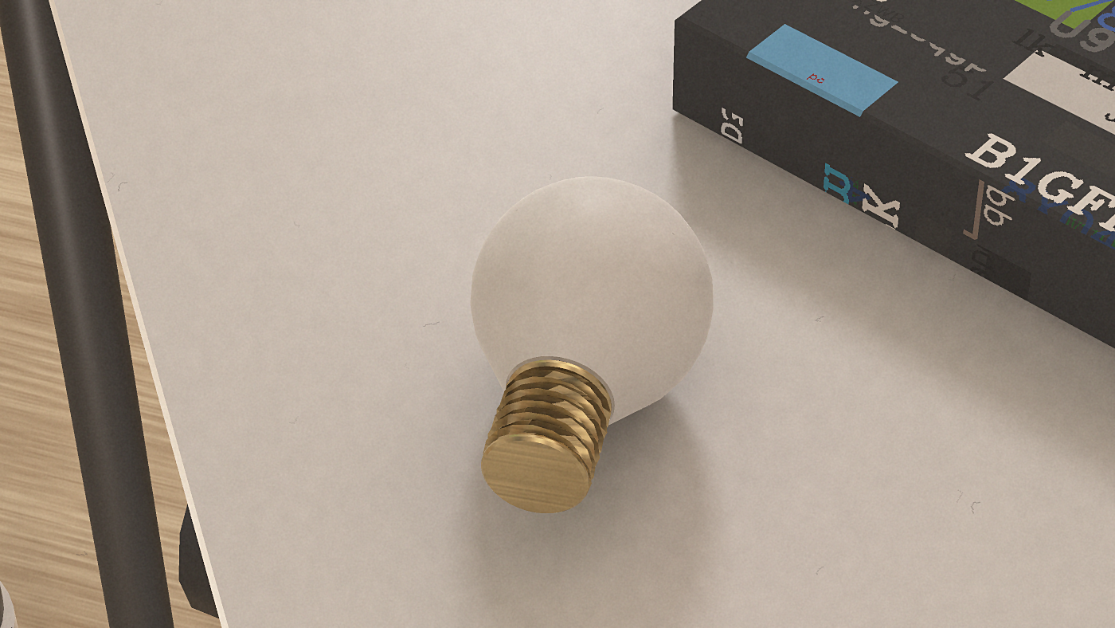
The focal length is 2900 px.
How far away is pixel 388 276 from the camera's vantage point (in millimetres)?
487

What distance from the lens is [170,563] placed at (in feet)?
4.156

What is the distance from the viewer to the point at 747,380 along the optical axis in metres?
0.468

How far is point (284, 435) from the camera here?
1.510ft

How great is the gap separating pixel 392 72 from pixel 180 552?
599mm

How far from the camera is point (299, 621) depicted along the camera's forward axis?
433mm

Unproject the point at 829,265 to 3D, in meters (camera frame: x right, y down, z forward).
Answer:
(0.046, -0.008, 0.487)

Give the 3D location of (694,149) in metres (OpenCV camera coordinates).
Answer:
(0.024, -0.029, 0.509)

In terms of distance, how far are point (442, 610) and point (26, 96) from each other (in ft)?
0.751

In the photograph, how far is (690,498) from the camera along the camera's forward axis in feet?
1.476

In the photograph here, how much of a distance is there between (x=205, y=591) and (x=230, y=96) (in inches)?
23.80

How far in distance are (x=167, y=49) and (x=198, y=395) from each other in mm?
89

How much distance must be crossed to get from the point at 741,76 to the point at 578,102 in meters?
0.035

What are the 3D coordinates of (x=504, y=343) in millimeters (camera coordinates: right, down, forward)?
(-8, 4, 440)

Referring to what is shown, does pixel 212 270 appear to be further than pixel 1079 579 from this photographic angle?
Yes

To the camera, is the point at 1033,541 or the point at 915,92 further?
the point at 915,92

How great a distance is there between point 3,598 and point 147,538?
411 mm

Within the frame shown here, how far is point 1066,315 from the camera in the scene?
0.475 metres

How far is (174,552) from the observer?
127.1cm

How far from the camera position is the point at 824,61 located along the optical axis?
0.492 m

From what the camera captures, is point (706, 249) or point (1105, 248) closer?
point (1105, 248)
